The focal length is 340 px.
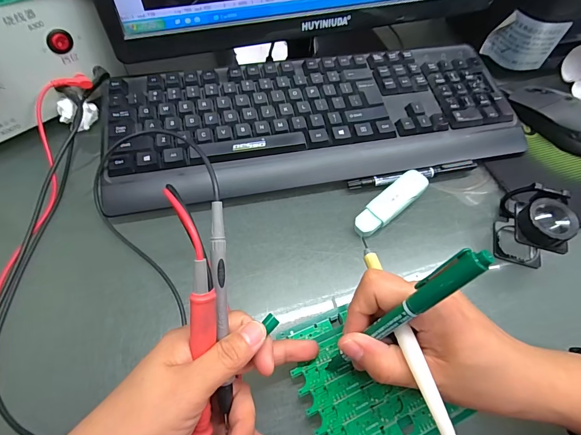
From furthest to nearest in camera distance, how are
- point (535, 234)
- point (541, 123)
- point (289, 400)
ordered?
point (541, 123) → point (535, 234) → point (289, 400)

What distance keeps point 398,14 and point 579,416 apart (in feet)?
1.337

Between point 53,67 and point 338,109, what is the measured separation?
28.8 cm

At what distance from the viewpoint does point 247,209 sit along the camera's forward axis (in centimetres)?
32.5

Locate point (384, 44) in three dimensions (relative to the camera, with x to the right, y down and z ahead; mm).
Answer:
(135, -251, 489)

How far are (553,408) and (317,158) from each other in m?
0.254

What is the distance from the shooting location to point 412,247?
1.033 feet

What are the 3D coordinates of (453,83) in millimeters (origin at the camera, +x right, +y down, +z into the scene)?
(188, -155, 388)

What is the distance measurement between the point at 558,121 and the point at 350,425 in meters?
0.392

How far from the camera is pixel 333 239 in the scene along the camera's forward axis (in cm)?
31.4

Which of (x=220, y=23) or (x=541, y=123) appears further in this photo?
(x=541, y=123)

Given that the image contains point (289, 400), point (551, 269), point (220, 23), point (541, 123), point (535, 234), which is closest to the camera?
point (289, 400)

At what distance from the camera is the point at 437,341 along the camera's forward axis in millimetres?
192

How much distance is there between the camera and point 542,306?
0.292 m

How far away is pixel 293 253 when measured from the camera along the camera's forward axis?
0.305m

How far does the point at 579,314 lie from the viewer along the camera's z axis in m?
0.289

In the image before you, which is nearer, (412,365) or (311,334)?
(412,365)

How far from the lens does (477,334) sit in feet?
0.617

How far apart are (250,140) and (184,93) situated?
9.1 cm

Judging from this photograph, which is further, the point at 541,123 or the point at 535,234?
the point at 541,123

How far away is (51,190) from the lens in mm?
321

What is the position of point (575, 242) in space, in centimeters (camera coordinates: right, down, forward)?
(27.4, 2.4, 32.5)

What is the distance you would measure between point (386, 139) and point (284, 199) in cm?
12.5
